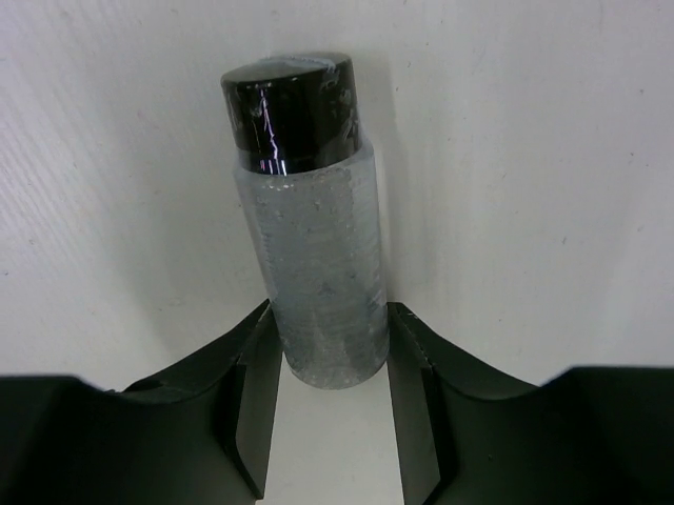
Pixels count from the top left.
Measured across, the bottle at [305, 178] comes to 33 millimeters.
